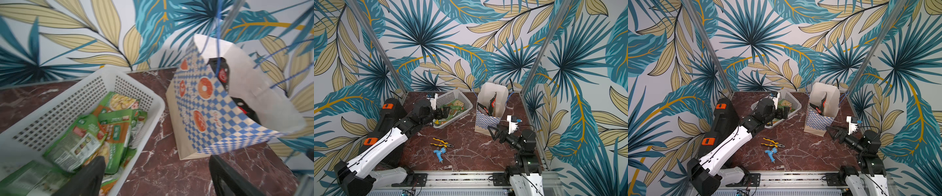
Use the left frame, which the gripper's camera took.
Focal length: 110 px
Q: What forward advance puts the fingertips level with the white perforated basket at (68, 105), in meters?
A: 0.22 m
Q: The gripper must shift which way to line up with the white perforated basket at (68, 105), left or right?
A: Left
